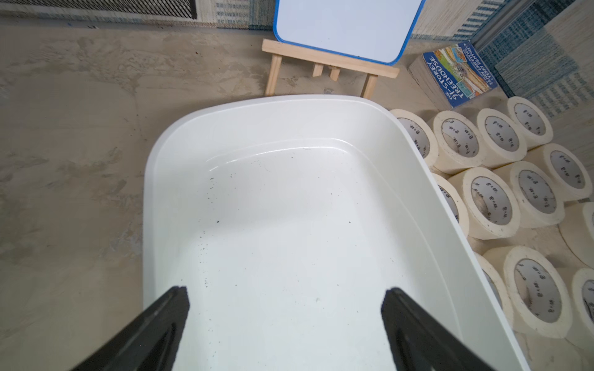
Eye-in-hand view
- Find the depth of the surface at 374,309.
(A) 0.13 m
(B) 0.27 m
(C) 1.31 m
(D) 0.60 m
- B
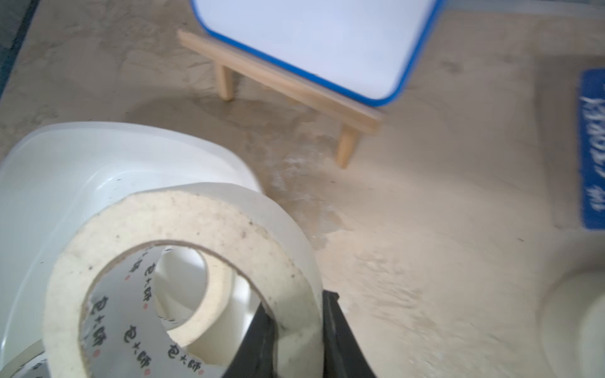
- Find the depth of the surface at 272,254.
(A) 0.04 m
(B) 0.07 m
- B
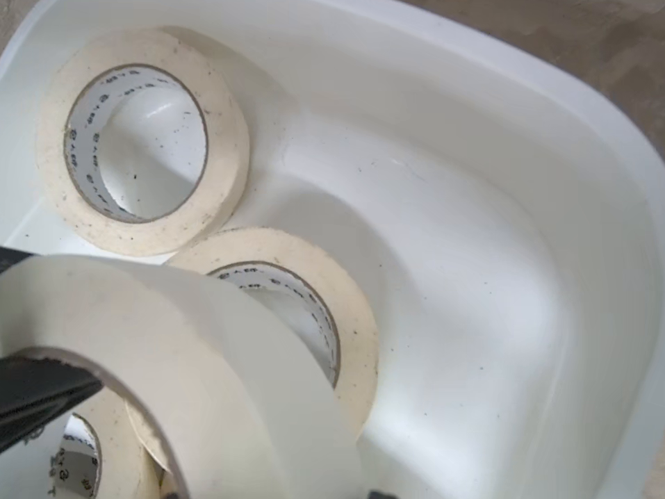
- Find the depth of the surface at 127,162.
(A) 0.18 m
(B) 0.32 m
(C) 0.10 m
(D) 0.06 m
- B
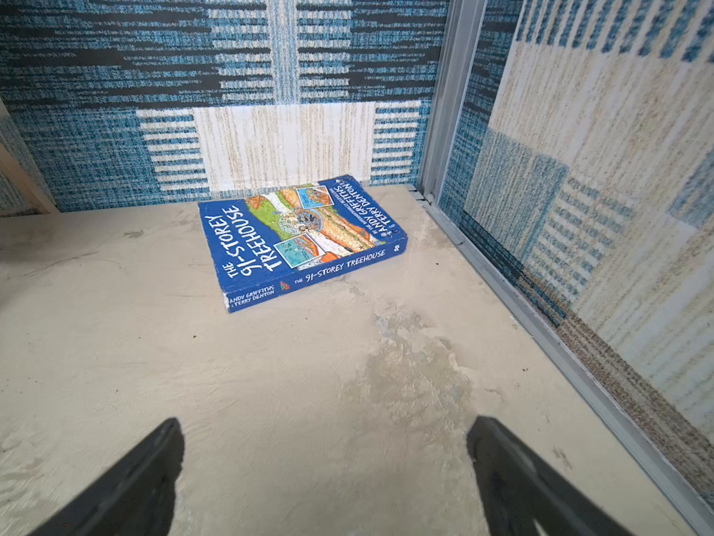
- Find the depth of the surface at 243,467.
(A) 0.10 m
(B) 0.18 m
(C) 0.32 m
(D) 0.05 m
- B
